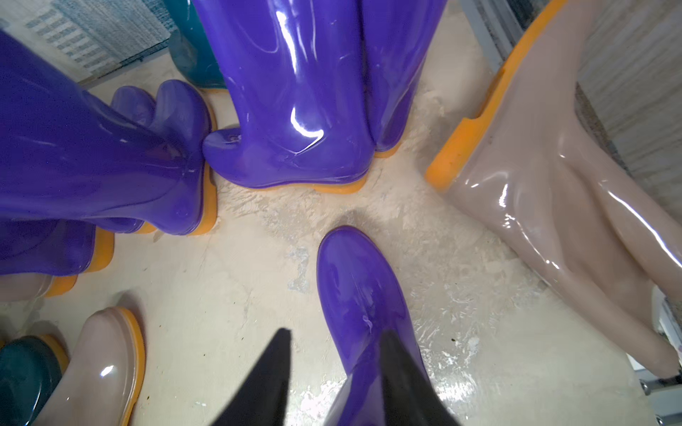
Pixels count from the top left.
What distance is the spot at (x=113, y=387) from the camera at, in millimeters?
301

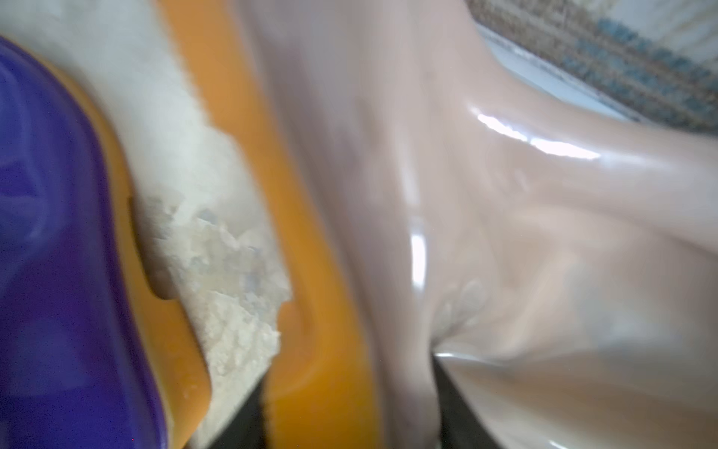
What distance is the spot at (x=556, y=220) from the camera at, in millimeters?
86

